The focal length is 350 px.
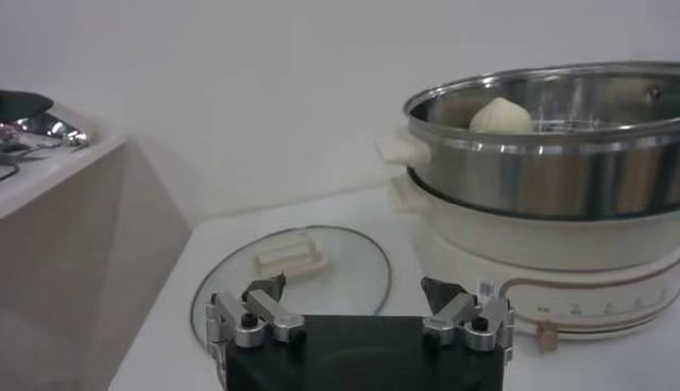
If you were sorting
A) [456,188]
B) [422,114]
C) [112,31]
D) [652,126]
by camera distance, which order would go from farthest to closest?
[112,31], [422,114], [456,188], [652,126]

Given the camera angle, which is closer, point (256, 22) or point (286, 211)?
point (256, 22)

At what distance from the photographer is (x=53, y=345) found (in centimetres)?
87.2

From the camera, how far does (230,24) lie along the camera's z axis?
58.8 centimetres

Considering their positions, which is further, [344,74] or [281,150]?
[281,150]

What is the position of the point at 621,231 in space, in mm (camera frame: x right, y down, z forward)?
(227, 28, 281)

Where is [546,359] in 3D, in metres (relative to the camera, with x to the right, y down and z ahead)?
(0.200, 0.159, 0.338)

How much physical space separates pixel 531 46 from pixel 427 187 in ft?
1.498

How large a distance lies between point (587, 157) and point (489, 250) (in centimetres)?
12.0

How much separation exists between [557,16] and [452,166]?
0.502 meters

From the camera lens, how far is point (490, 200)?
0.308 m

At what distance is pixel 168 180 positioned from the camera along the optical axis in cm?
70.6

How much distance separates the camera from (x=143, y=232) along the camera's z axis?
0.754 metres

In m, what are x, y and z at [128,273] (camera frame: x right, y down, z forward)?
(-0.491, 0.176, 0.797)

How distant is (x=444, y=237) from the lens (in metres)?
0.385

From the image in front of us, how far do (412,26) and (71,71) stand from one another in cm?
60.1

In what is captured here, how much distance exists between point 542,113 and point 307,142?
40.4cm

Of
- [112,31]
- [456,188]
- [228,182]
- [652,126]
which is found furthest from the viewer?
[228,182]

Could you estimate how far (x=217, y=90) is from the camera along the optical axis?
635 mm

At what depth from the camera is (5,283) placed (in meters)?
0.784

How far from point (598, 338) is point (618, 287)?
2.85 inches

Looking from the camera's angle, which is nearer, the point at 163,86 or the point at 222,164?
the point at 163,86

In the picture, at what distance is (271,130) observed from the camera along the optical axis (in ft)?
2.208
